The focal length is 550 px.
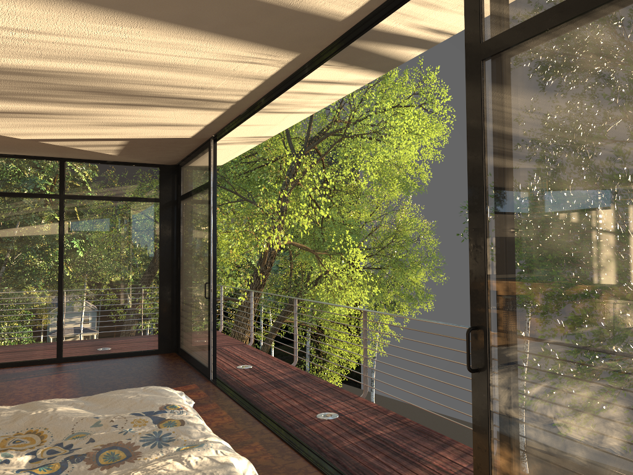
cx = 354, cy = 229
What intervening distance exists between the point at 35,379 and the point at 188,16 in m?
4.85

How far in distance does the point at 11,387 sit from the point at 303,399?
2.97 meters

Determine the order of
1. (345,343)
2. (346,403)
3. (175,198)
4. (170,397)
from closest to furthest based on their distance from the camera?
(170,397) → (346,403) → (175,198) → (345,343)

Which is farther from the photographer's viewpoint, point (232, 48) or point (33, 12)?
point (232, 48)

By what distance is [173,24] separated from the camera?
2.53 metres

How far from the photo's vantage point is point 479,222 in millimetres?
2024

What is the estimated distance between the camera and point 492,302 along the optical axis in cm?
196

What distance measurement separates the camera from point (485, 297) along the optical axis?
1990mm

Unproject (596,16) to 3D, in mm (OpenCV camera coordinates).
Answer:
(708, -622, 1597)

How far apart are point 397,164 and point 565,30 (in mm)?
14309

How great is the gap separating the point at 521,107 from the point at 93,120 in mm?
3488

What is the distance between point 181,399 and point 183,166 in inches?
188

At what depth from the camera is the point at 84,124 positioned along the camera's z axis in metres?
4.26

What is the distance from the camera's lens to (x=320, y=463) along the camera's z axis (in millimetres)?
3291

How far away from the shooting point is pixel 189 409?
8.31 feet

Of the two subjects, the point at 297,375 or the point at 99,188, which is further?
the point at 99,188

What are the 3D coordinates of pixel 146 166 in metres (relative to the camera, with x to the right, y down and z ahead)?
(-2.73, -0.82, 7.15)

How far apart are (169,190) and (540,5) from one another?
6290mm

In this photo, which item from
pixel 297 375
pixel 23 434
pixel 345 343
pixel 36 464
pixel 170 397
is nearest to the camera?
pixel 36 464

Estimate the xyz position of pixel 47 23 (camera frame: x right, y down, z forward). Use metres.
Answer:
(-1.30, -0.87, 2.32)

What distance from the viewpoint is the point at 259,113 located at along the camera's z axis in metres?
4.83

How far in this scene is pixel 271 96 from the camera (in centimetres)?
420

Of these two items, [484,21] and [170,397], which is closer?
[484,21]
